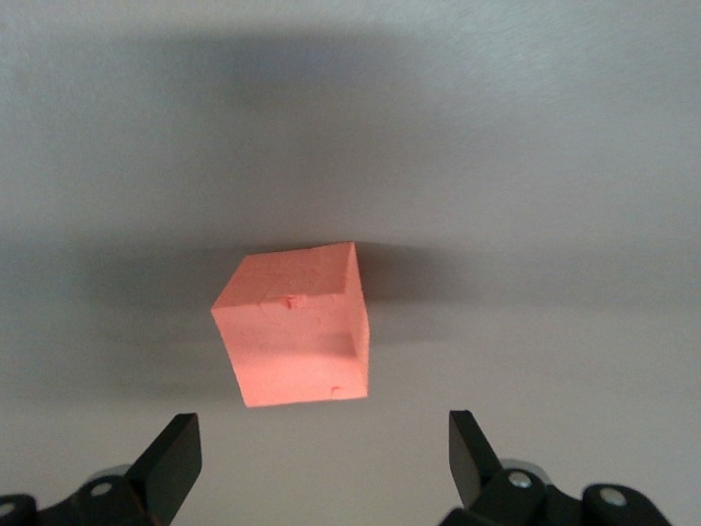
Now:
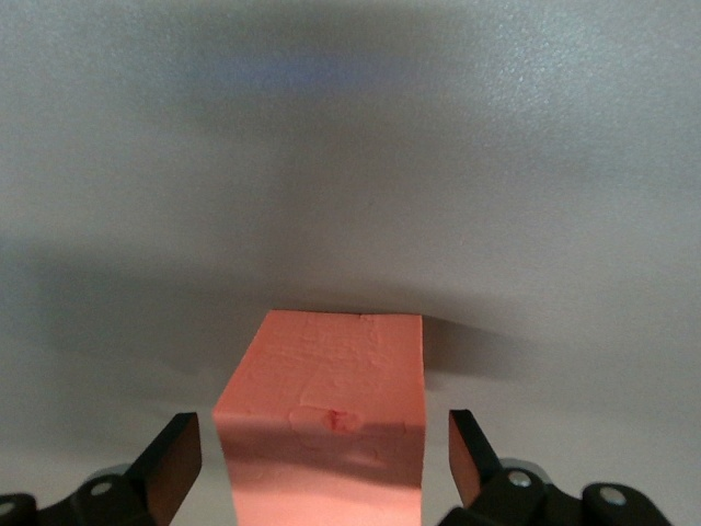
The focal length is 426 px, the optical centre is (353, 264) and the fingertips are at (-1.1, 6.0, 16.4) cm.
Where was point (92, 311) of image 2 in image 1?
[119, 278]
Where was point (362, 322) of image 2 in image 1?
[310, 252]
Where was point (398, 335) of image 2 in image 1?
[334, 254]
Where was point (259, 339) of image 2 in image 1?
[239, 271]
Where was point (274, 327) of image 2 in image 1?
[249, 263]
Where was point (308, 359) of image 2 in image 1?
[272, 276]
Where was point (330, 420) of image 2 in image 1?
[286, 303]
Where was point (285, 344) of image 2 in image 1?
[257, 271]
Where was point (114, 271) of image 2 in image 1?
[131, 244]
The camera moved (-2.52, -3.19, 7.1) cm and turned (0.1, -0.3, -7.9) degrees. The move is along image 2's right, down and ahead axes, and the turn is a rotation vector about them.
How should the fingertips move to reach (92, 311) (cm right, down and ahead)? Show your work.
In image 1: (119, 278)
Lens distortion: small
Corrected for the turn = (119, 278) rotated by (-0.1, 0.3, 7.9) degrees = (122, 247)
Parallax in y = 247 - 311 = -64 px
Pixels from centre = 247 - 264 = -17 px
Depth = (focal length * move down - pixels from centre * move ahead) / parallax = (426 * (-3.19) - (-17) * 7.1) / (-64) = (-1358.94 - (-120.7)) / (-64) = -1238.24 / (-64) = 19.3 cm
Right of the camera = (x - centre x) * depth / focal length = (92 - 353) * 19.3 / 426 = -11.8 cm
Down from the camera = (y - centre y) * depth / focal length = (311 - 264) * 19.3 / 426 = 2.1 cm
From the fingertips = (right, down, depth) - fingertips = (-11.8, 2.1, 19.3) - (-1.1, 6.0, 16.4) = (-10.7, -3.9, 2.9) cm
Between the fingers? no
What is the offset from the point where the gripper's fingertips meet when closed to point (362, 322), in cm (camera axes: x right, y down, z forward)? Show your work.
In image 1: (310, 252)
Lens distortion: small
Corrected for the turn = (310, 252) rotated by (-0.1, 0.3, 7.9) degrees = (314, 247)
Parallax in y = 247 - 322 = -75 px
Pixels from centre = 247 - 264 = -17 px
Depth = (focal length * move down - pixels from centre * move ahead) / parallax = (426 * (-3.19) - (-17) * 7.1) / (-75) = (-1358.94 - (-120.7)) / (-75) = -1238.24 / (-75) = 16.5 cm
Right of the camera = (x - centre x) * depth / focal length = (362 - 353) * 16.5 / 426 = 0.3 cm
Down from the camera = (y - centre y) * depth / focal length = (322 - 264) * 16.5 / 426 = 2.2 cm
From the fingertips = (right, down, depth) - fingertips = (0.3, 2.2, 16.5) - (-1.1, 6.0, 16.4) = (1.4, -3.8, 0.1) cm
Between the fingers? no
